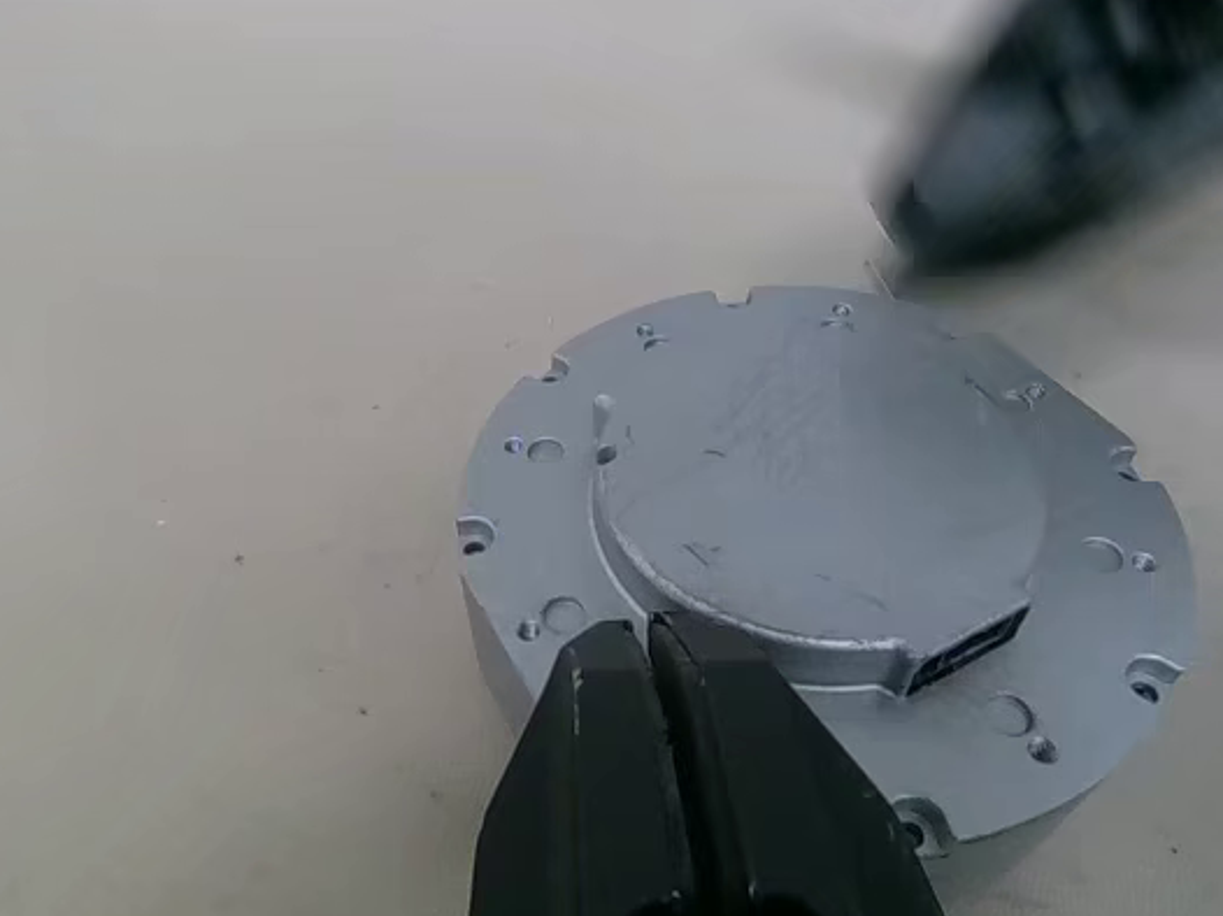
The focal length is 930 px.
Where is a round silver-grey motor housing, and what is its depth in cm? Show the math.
Pixel: (835, 540)
Edge pixels: (477, 440), (1189, 665)
Size in pixels = sqrt((1189 - 477)^2 + (665 - 440)^2) = 747 px
True size ≈ 9.2 cm
Distance from the camera = focal length * true size / size in pixels = 930 * 9.2 / 747 = 11.5 cm
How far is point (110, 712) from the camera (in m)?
0.13
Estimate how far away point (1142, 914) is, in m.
0.12
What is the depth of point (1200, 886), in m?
0.12
